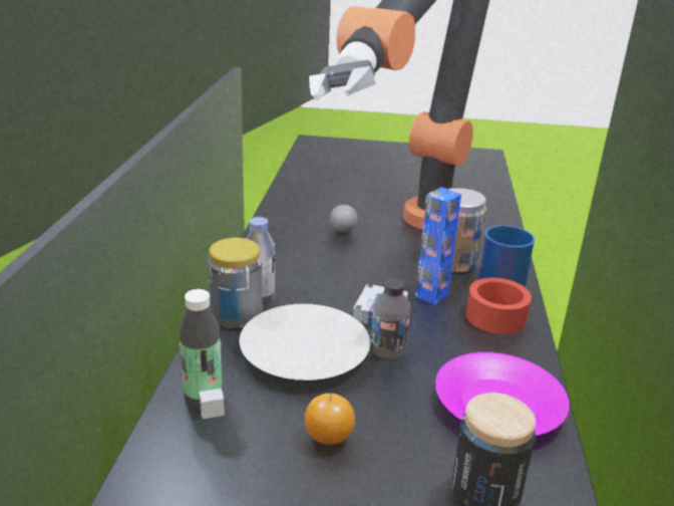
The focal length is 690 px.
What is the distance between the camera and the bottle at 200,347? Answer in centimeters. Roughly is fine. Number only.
90
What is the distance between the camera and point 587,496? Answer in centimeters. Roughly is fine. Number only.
84
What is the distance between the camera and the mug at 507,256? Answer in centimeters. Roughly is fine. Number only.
119
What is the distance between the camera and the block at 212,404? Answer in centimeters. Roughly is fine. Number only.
92
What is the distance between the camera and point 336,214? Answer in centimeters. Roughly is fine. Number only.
142
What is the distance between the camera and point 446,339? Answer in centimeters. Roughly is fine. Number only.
112
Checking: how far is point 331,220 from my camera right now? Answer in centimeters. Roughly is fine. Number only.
143
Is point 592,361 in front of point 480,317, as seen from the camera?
No.
